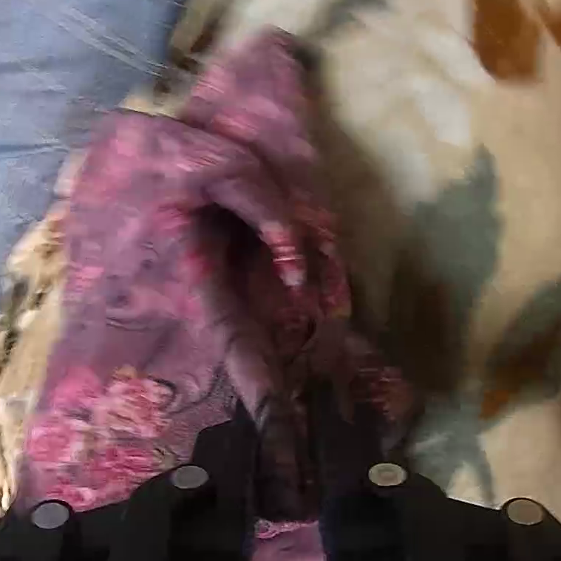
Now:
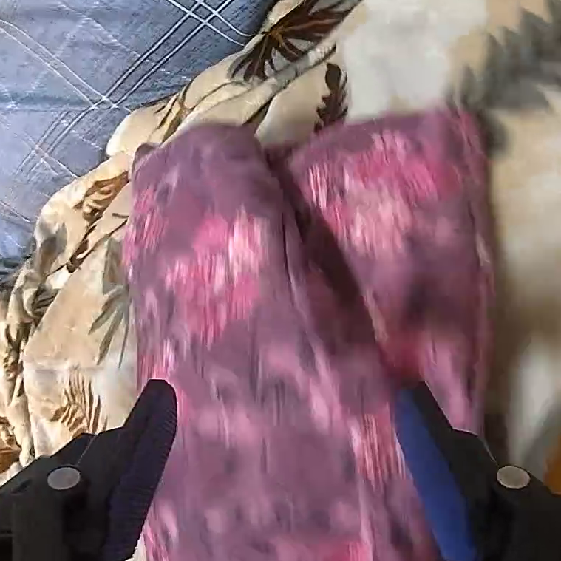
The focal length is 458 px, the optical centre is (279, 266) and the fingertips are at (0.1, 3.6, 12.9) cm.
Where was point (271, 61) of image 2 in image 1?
[179, 78]
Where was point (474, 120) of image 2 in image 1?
[296, 42]
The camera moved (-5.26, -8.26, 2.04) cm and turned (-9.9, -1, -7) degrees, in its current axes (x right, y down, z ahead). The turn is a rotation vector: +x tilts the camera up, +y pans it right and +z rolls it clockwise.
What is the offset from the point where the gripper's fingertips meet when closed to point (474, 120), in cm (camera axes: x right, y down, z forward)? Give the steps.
Match in image 1: (296, 42)
Lens distortion: significant, but it mostly cancels in the depth
Corrected for the turn = (296, 42) rotated by (9.9, 1, 7) degrees = (342, -62)
Disparity in y = -62 - 120 = -182 px
Pixels from centre = -62 - 266 = -328 px
Depth = (focal length * move down - pixels from centre * move ahead) / disparity = (458 * (-8.26) - (-328) * 2.04) / (-182) = (-3783.08 - (-669.12)) / (-182) = -3113.96 / (-182) = 17.1 cm
Right of the camera ≈ 8.1 cm
Down from the camera ≈ -6.0 cm
From the fingertips = (right, down, depth) - fingertips = (8.1, -6.0, 17.1) - (0.1, 3.6, 12.9) = (8.0, -9.6, 4.2) cm
Between the fingers? no
